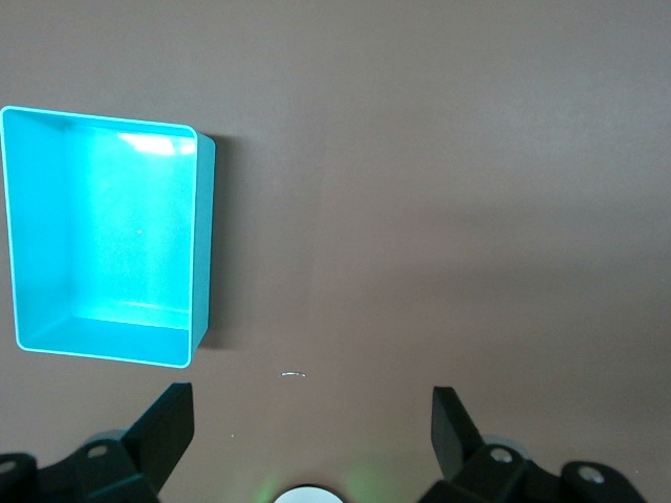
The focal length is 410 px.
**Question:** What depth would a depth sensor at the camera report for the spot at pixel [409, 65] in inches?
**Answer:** Around 22.1 inches

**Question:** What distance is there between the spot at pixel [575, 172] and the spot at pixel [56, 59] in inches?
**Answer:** Around 29.8 inches

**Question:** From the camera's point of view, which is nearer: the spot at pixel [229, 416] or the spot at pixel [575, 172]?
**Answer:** The spot at pixel [575, 172]

